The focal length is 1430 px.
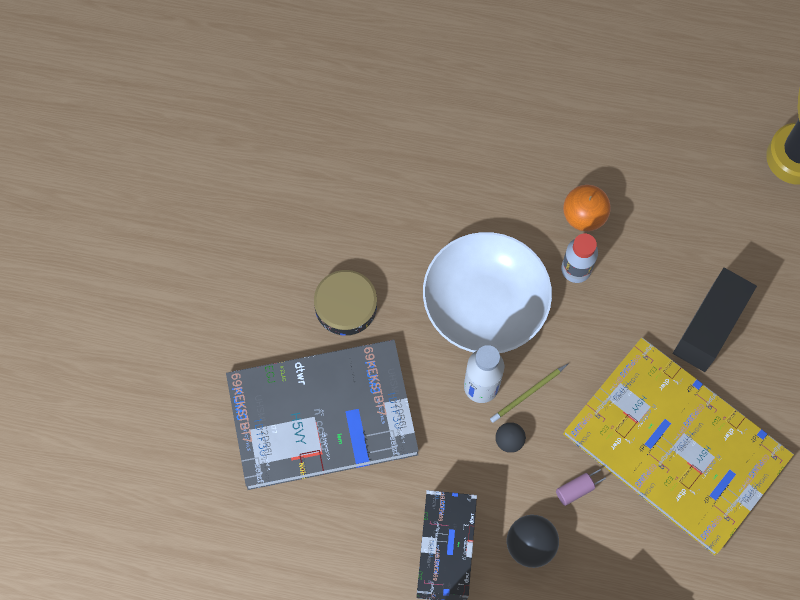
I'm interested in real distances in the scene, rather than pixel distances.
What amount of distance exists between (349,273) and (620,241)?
0.381 m

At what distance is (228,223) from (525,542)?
0.606 meters

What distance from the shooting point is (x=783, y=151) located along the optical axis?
6.560 feet

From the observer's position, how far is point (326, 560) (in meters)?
1.849

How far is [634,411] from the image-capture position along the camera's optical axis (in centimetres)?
189.7

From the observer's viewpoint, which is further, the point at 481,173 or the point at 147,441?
the point at 481,173

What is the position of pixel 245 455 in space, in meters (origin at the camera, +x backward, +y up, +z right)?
(-1.868, -0.203, -0.201)

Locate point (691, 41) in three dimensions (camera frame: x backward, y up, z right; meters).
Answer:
(-2.094, 0.377, 0.425)

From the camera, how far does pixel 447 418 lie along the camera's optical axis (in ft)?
6.268

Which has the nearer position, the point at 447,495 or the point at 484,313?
the point at 447,495

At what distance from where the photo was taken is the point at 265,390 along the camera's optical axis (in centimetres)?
189.7

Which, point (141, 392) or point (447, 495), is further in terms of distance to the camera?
point (141, 392)

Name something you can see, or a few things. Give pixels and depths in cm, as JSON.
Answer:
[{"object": "pen", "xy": [527, 394], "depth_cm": 191.4}, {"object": "bottle", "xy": [580, 258], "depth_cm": 190.1}]

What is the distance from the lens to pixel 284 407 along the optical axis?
6.199 ft

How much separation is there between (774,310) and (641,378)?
21.6 centimetres

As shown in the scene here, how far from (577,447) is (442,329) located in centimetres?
23.8

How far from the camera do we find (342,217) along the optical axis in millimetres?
2003

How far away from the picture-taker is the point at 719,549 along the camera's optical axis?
6.034 feet
